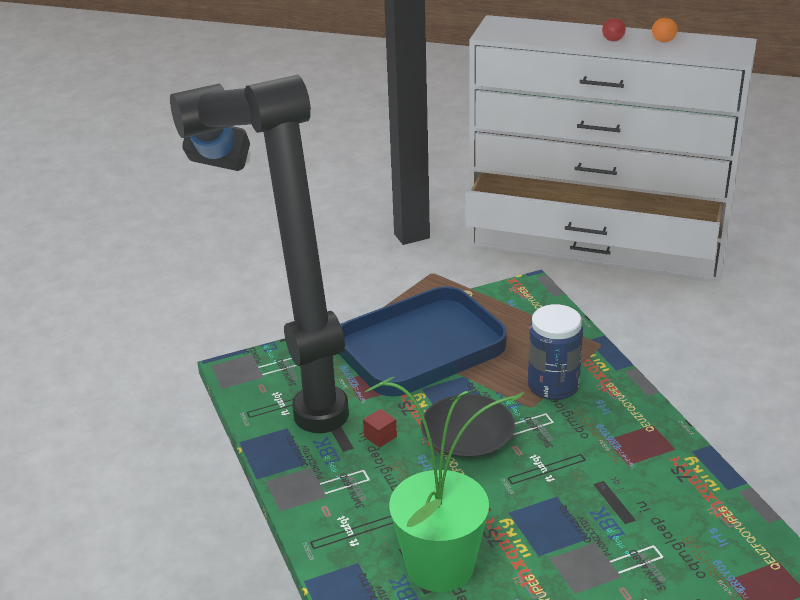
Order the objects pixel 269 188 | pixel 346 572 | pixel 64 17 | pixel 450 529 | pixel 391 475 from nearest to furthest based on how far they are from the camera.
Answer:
pixel 450 529 < pixel 346 572 < pixel 391 475 < pixel 269 188 < pixel 64 17

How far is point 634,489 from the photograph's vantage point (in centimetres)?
172.3

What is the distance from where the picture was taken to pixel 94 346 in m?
3.367

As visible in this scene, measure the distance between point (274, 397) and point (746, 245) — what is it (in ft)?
7.232

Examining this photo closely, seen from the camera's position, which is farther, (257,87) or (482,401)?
(482,401)

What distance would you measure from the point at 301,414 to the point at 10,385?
1.667 metres

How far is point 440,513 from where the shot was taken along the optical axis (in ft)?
5.031

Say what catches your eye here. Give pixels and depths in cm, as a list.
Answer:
- bowl [477, 434]: 182.6 cm
- tray [422, 340]: 203.0 cm

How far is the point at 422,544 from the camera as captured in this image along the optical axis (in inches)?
59.32

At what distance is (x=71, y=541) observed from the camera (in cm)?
274.7

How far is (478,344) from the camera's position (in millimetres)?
2016

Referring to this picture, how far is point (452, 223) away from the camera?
12.644 feet

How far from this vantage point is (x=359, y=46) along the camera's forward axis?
16.650 feet

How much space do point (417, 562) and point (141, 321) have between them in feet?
6.844

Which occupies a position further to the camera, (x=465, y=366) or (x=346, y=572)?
(x=465, y=366)

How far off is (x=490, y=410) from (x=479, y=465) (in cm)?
11.0

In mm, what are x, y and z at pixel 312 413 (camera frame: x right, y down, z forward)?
(-135, 175, 1832)

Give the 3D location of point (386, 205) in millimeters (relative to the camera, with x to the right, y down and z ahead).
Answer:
(-45, -315, 3963)
